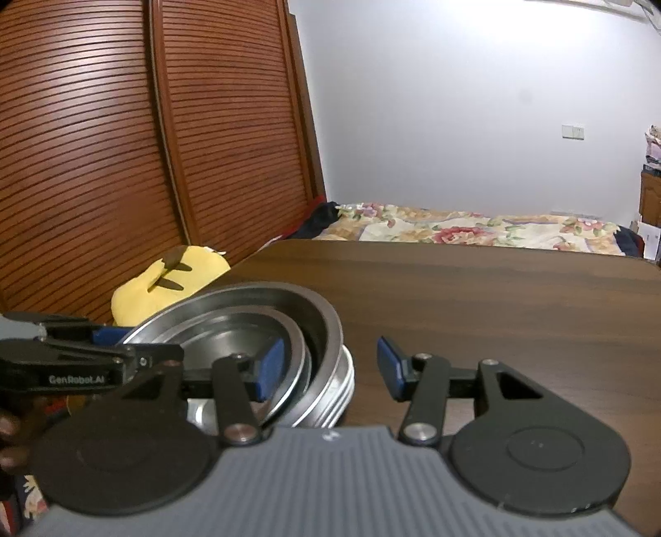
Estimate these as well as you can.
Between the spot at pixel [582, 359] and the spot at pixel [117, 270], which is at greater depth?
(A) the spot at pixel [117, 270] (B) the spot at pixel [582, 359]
(A)
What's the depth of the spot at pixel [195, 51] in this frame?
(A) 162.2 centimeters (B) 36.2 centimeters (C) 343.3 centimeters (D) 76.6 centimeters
(D)
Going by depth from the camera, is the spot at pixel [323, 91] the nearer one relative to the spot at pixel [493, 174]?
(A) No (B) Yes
(A)
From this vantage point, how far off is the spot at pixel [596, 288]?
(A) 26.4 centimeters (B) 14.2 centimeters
(A)
